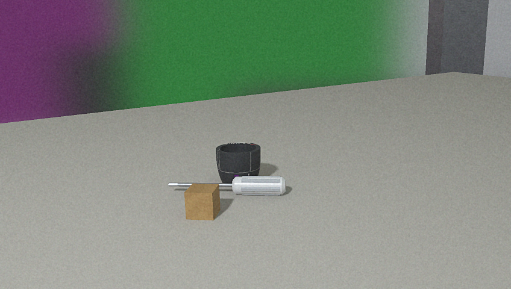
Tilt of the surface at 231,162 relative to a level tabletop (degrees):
88°
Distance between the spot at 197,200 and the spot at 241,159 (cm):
9 centimetres
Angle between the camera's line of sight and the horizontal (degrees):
14°
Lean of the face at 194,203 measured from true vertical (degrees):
0°
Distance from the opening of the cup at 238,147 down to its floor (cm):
3 centimetres
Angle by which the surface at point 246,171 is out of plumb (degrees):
7°
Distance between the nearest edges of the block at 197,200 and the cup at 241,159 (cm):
6 centimetres
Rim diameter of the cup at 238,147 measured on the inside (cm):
4 centimetres
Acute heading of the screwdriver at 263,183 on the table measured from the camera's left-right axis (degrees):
7°
